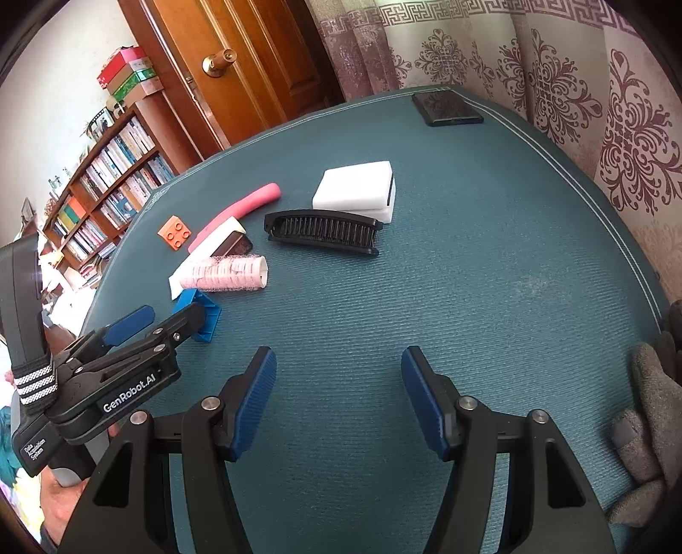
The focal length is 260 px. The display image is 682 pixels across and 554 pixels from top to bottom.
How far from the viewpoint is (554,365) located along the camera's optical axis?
9.6 centimetres

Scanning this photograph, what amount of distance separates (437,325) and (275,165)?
0.995 ft

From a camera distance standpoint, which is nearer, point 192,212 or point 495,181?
point 495,181

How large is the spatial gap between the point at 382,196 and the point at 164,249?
30.3cm

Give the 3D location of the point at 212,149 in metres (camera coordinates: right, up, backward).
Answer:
(-0.646, 0.704, -1.127)

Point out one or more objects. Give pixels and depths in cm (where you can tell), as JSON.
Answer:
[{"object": "black flat case", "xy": [447, 110], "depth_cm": 27.7}, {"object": "grey glove", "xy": [648, 417]}]

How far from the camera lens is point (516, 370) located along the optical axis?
10.4 cm

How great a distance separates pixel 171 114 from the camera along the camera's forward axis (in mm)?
909

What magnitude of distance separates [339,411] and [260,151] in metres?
0.418

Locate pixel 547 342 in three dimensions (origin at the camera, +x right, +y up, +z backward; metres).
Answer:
(0.113, -0.031, -0.104)

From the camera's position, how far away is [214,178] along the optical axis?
1.309ft

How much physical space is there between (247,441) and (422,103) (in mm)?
437

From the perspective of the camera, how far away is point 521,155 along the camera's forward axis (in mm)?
194

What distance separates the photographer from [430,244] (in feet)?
0.551

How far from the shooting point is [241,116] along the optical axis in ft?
1.827

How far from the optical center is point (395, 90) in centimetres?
40.8

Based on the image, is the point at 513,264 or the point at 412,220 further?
the point at 412,220

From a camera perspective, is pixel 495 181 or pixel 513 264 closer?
pixel 513 264
